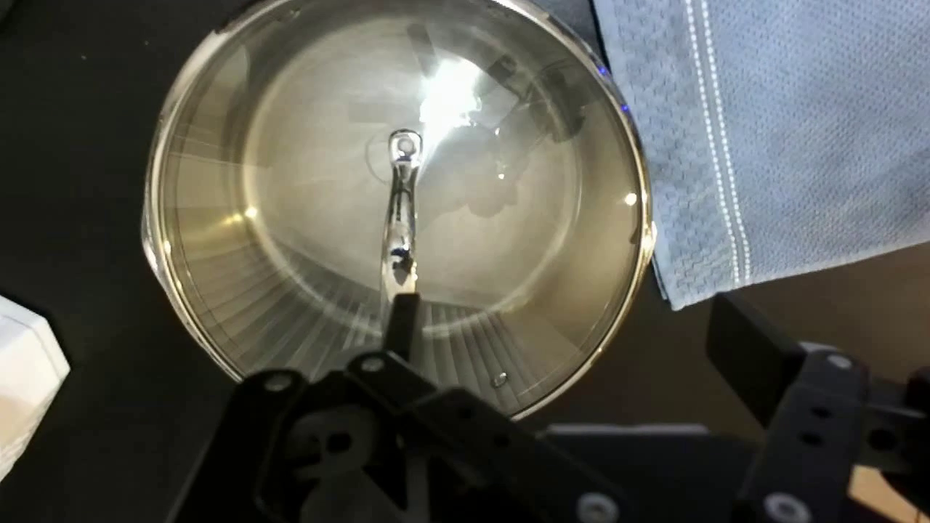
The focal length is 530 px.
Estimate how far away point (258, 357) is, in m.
0.320
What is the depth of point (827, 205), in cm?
39.1
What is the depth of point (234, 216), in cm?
35.8
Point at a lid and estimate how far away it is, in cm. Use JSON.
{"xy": [328, 73], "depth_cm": 34.7}
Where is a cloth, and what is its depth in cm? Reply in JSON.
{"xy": [776, 88], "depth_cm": 35.9}
